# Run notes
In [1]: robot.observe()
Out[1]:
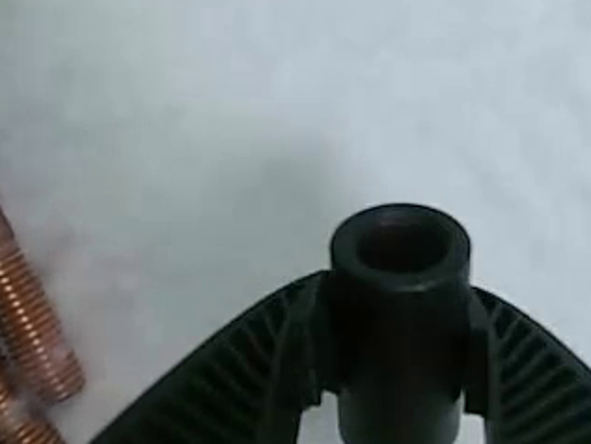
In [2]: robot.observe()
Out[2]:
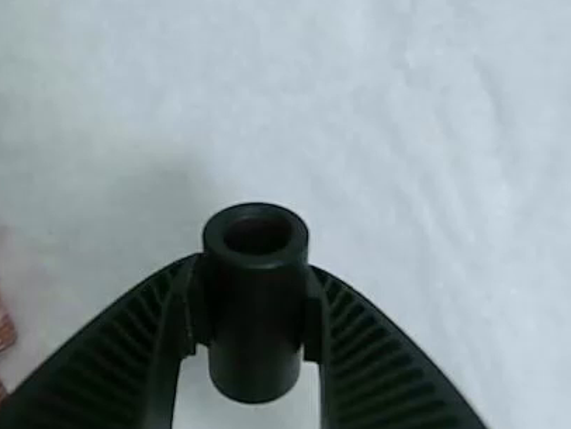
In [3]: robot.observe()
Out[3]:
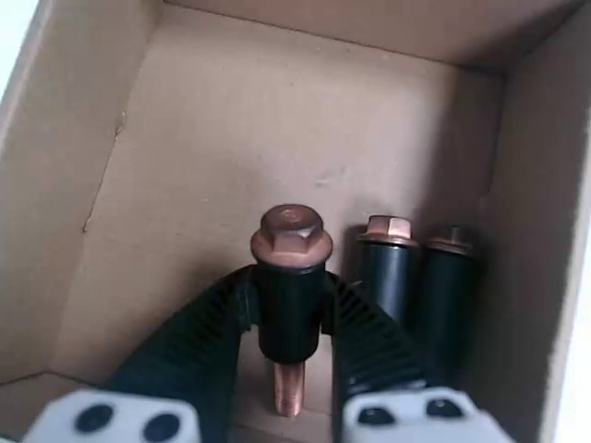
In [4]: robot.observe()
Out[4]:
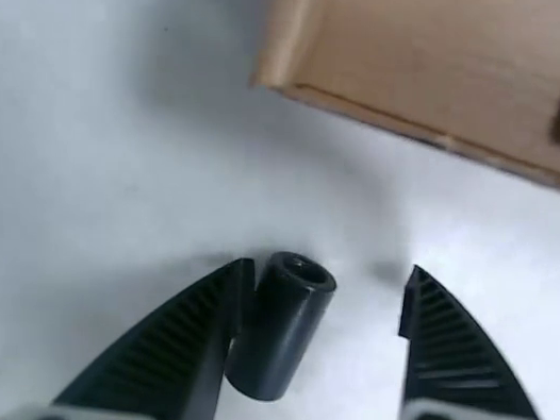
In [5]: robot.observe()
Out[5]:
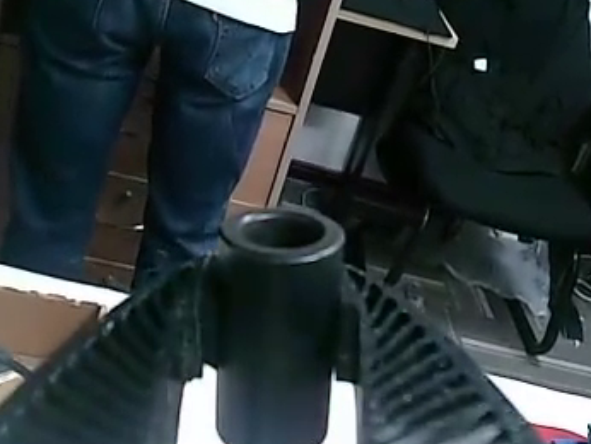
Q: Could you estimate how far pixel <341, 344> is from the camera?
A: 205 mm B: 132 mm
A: B
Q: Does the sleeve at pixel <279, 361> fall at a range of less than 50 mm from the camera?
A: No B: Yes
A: A
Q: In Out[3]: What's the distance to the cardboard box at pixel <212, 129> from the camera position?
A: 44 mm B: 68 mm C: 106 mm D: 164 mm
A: D
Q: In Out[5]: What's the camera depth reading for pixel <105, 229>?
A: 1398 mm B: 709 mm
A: A
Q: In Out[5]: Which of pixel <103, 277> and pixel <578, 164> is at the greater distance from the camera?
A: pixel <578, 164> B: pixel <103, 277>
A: A
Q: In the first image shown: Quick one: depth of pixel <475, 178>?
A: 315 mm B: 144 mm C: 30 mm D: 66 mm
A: B
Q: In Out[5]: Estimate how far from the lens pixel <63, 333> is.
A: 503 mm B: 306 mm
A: A
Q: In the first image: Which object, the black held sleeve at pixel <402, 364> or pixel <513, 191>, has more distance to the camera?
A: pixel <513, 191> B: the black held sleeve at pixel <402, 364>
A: A
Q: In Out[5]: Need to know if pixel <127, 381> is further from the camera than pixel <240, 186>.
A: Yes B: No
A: B
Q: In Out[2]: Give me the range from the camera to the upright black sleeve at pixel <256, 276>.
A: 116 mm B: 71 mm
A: A
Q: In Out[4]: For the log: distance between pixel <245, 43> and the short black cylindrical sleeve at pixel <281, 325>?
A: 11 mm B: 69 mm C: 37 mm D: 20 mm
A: B
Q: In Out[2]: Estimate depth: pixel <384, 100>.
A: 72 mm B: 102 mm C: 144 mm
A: C
